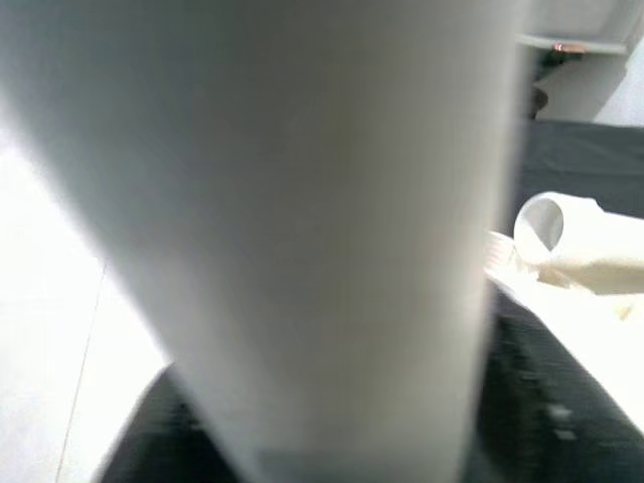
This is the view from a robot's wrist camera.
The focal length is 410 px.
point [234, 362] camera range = 6cm
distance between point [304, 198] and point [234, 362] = 3cm
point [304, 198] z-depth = 6cm
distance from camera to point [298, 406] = 6cm
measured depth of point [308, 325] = 6cm
